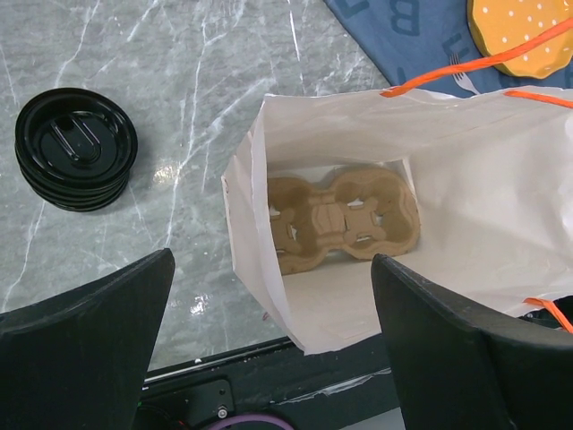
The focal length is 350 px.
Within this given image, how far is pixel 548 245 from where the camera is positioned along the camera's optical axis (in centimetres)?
24.6

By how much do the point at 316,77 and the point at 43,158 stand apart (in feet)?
1.02

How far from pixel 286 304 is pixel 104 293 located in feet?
0.26

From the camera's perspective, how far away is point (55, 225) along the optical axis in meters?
0.36

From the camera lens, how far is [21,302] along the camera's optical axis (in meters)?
0.36

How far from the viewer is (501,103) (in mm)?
206

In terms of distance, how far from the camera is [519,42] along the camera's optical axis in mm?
506

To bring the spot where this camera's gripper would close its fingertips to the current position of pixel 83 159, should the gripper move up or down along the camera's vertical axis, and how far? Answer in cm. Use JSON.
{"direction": "up", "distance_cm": 6.9}

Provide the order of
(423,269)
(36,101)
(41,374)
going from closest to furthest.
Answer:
(41,374) < (36,101) < (423,269)

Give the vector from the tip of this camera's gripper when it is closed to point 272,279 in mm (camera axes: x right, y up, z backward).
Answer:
(0, -12, -14)

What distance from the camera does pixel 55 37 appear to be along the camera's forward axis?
0.37m

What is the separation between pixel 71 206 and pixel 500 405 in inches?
14.28

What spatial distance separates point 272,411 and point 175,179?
296 millimetres

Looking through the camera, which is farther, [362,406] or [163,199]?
[362,406]

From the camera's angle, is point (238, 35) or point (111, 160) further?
point (238, 35)

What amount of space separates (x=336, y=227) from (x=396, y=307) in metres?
0.28

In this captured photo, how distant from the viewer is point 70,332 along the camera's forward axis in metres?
0.08

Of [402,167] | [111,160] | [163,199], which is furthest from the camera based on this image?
[402,167]

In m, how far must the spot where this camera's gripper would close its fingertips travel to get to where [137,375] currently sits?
0.07

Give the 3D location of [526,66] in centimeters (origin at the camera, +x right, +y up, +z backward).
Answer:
(35.3, 22.0, -50.6)

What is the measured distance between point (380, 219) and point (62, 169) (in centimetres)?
34.7

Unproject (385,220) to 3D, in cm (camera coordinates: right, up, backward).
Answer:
(12.4, -0.4, -43.4)

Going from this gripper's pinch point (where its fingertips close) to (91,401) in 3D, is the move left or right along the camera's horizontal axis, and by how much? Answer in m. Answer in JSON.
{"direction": "left", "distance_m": 0.043}

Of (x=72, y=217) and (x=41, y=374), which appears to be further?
(x=72, y=217)

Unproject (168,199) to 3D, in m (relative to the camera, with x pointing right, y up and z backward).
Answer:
(-0.131, 0.020, -0.393)

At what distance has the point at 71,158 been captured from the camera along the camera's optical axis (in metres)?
0.30

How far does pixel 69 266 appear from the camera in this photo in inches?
14.47
